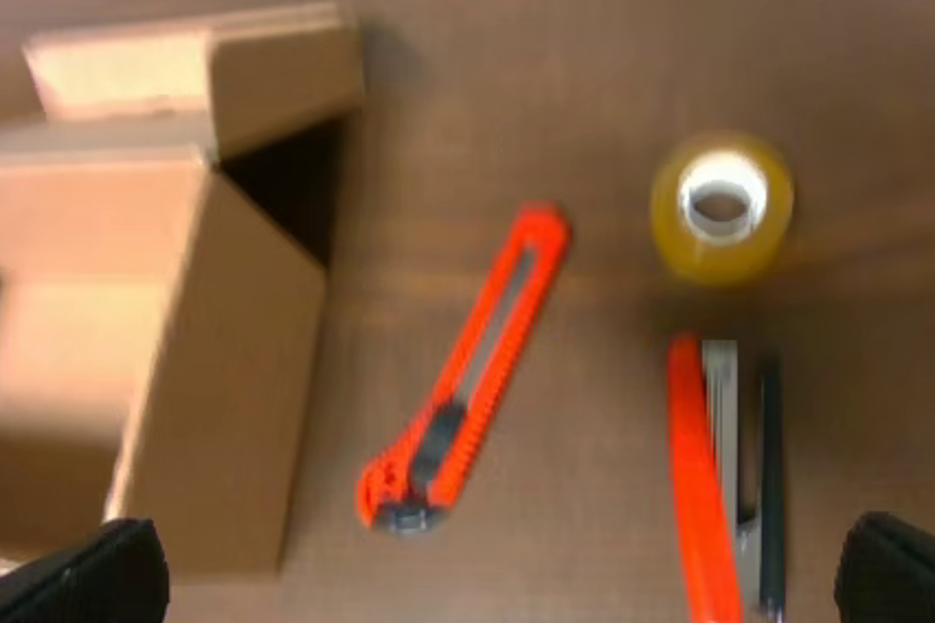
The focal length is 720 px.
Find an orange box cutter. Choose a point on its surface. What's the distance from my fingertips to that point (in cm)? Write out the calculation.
Where the fingertips would meet: at (494, 572), depth ≈ 9.5 cm
Orange box cutter: at (470, 369), depth ≈ 29.4 cm
Ahead = object depth - fingertip depth = 29.4 - 9.5 = 19.9 cm
Right of the fingertips ≈ -1.0 cm
Down from the fingertips ≈ -1.1 cm
Total distance = √(ahead² + right² + down²) = √(19.9² + (-1.0)² + (-1.1)²) = 20.0 cm
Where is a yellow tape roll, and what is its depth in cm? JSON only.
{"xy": [723, 205], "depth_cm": 29.6}
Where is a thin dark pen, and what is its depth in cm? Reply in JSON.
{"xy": [769, 494], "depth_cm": 25.6}
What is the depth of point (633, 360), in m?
0.28
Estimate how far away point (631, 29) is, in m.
0.34
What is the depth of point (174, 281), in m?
0.23
